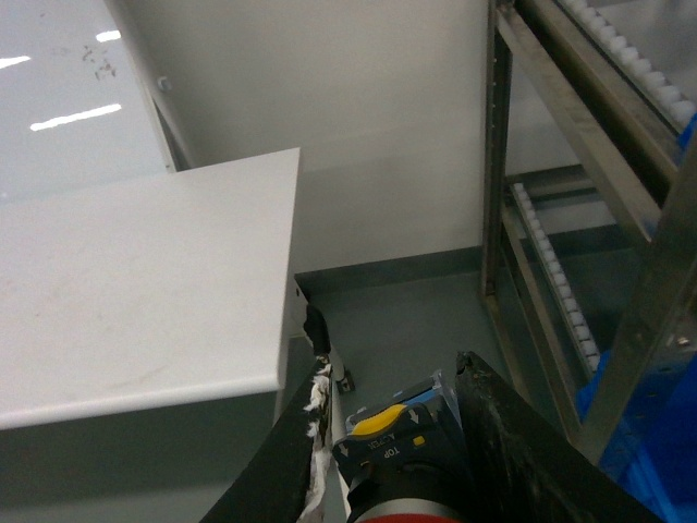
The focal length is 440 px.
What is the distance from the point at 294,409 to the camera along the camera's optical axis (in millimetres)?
79

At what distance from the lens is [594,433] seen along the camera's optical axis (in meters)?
0.634

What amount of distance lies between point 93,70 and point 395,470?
914 millimetres

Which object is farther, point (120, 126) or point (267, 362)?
point (120, 126)

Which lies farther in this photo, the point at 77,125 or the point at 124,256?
the point at 77,125

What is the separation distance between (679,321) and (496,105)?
2.078ft

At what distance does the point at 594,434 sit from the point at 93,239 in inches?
32.68

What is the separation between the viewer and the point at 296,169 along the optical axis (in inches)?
29.24

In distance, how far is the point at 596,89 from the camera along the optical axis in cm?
56.8

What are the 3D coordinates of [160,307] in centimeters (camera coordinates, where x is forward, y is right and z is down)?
(55.6, -25.5, 4.4)

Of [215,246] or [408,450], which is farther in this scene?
[215,246]

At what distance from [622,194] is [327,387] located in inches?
19.72

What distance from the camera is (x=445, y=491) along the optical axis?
0.087 meters

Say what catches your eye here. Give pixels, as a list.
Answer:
- red button (410,519)

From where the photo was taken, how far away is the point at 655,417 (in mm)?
547

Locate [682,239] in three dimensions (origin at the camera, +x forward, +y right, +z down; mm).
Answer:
(370, 273, -30)

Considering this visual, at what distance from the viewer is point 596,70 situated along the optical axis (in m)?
0.572

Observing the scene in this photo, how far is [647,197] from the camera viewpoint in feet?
1.528
